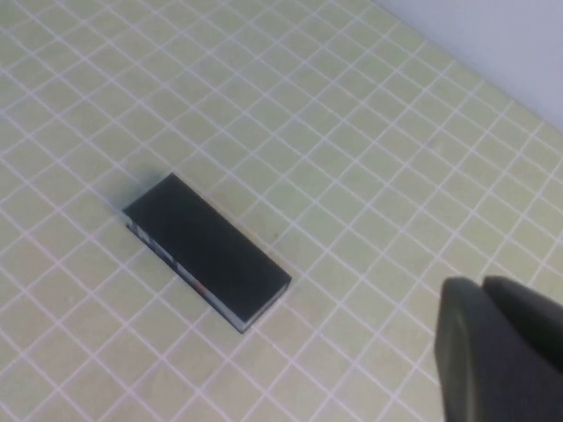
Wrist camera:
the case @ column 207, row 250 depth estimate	52.9 centimeters
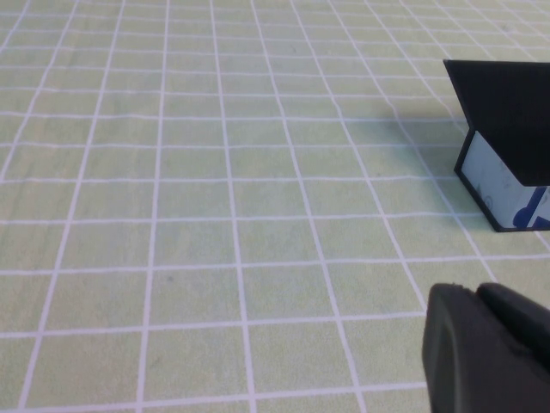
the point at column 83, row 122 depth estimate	39.9 centimeters
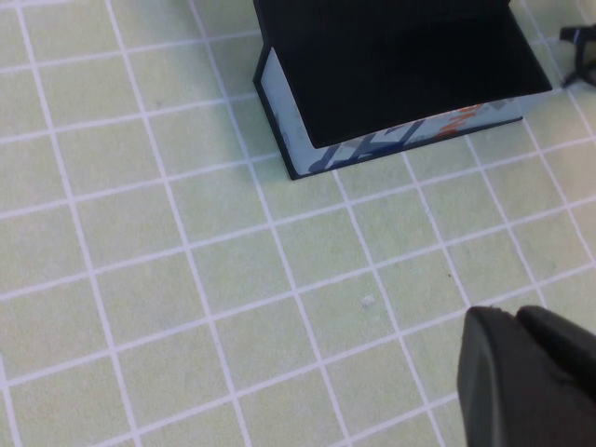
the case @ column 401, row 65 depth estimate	32.1 centimeters
